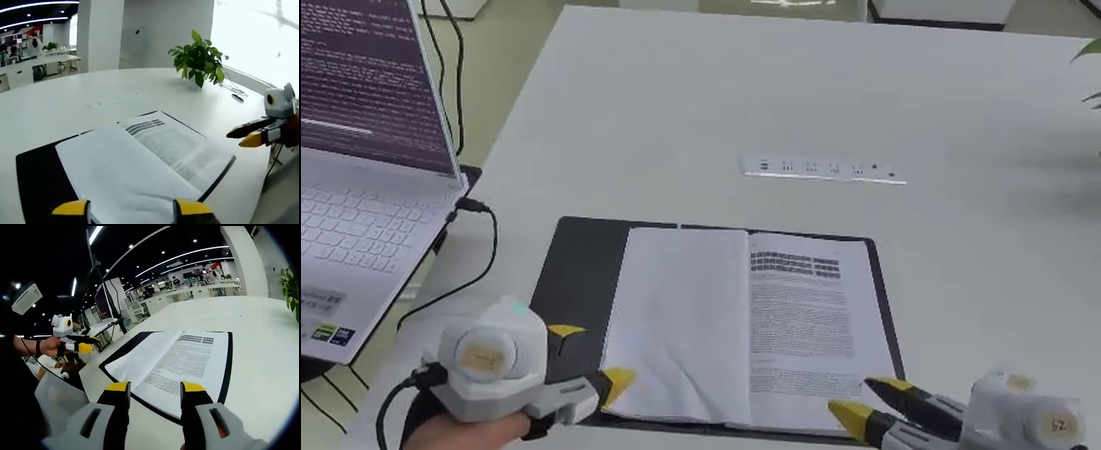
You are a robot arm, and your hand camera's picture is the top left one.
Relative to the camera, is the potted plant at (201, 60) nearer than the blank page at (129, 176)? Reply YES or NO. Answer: NO.
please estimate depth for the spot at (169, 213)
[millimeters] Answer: 206 mm.
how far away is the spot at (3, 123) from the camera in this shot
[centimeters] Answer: 35.3 cm.
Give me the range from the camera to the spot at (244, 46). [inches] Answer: 75.9 in.
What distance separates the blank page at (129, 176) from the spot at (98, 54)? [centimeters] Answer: 286.3 cm.
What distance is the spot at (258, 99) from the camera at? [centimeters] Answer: 121.5 cm.
